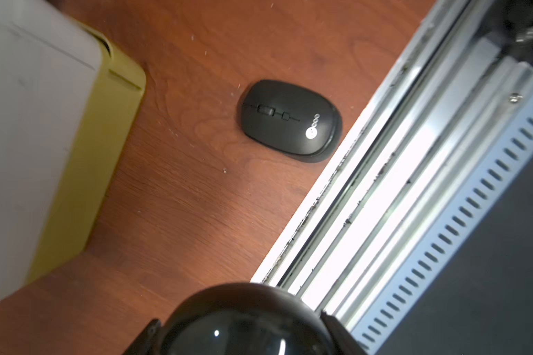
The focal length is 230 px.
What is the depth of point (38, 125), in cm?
13.9
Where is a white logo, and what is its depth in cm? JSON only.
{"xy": [312, 132], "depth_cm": 21.2}
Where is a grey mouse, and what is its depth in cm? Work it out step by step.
Location: (289, 117)
Endpoints: (244, 98), (339, 140)
Size in pixels = sqrt((339 - 244)^2 + (140 - 98)^2) = 104 px
Physical size: about 9.9 cm
Distance from the camera = focal length * physical size / size in pixels = 230 * 9.9 / 104 = 21.9 cm
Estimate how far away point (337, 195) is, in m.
0.254
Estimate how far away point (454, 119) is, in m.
0.237
